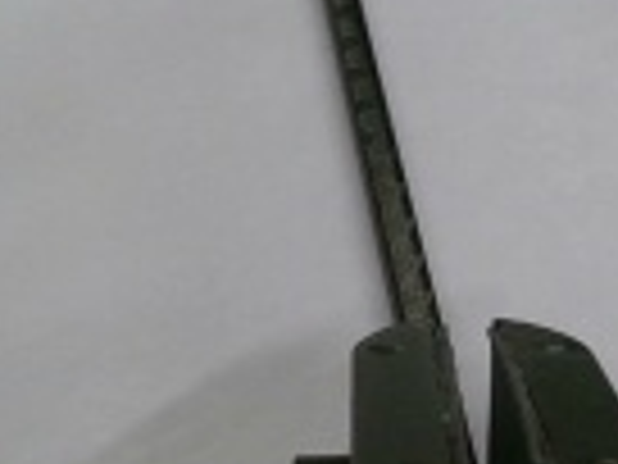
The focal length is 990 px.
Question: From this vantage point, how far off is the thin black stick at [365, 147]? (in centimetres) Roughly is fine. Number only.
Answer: 13

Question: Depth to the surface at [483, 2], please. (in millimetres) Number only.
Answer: 142

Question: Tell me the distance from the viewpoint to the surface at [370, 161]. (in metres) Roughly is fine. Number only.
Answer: 0.13

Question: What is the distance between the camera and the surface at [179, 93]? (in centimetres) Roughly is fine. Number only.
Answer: 13

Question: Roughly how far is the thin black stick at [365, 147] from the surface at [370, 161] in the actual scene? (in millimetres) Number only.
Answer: 2

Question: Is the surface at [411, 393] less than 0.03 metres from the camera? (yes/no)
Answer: No.

